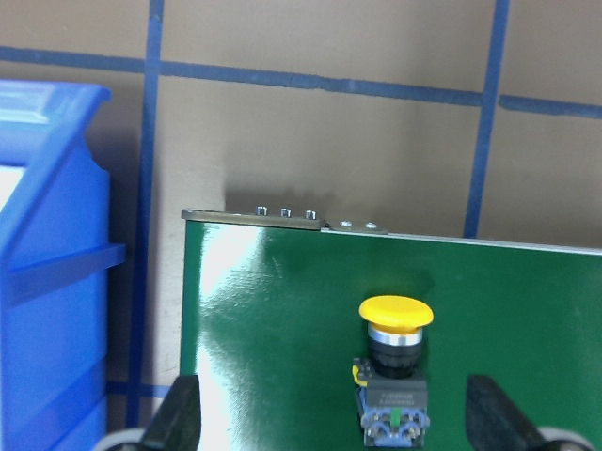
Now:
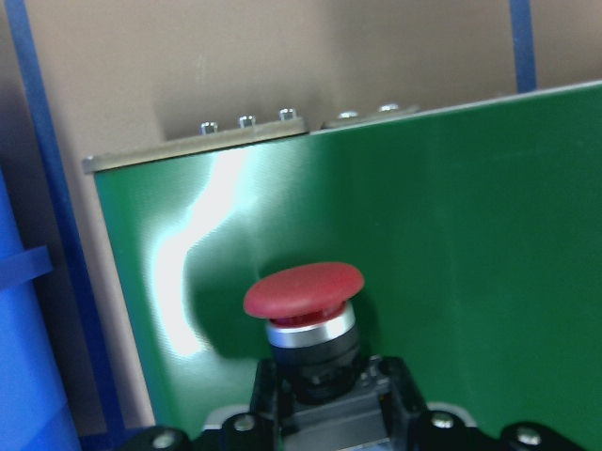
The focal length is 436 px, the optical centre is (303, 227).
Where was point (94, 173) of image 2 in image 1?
[187, 220]
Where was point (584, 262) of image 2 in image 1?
[467, 350]
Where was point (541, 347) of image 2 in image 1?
[429, 395]
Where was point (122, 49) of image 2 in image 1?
[213, 129]
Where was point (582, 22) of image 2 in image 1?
[520, 190]
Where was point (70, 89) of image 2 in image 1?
[171, 146]
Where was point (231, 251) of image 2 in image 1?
[255, 288]
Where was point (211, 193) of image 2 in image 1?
[253, 250]
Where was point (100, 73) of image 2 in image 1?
[194, 141]
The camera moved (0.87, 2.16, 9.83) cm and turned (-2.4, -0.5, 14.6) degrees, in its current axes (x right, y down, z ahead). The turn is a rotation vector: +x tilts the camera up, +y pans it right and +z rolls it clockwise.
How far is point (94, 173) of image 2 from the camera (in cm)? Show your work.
Match in image 1: (187, 220)
Lens distortion: small
Corrected for the turn = (187, 220) rotated by (2.4, 0.5, -14.6) degrees = (191, 231)
Parallax in x = 191 - 94 = 97 px
Pixels from centre = 191 - 303 = -112 px
Depth = (focal length · move right - pixels from centre · move ahead) / parallax = (436 · 0.87 - (-112) · 9.83) / 97 = (379.32 - (-1100.96)) / 97 = 1480.28 / 97 = 15.3 cm
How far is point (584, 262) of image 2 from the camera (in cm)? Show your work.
Match in image 1: (467, 350)
Lens distortion: small
Corrected for the turn = (467, 350) rotated by (2.4, 0.5, -14.6) degrees = (493, 286)
Parallax in x = 493 - 584 = -91 px
Pixels from centre = 493 - 303 = 190 px
Depth = (focal length · move right - pixels from centre · move ahead) / parallax = (436 · 0.87 - 190 · 9.83) / (-91) = (379.32 - 1867.7) / (-91) = -1488.38 / (-91) = 16.4 cm
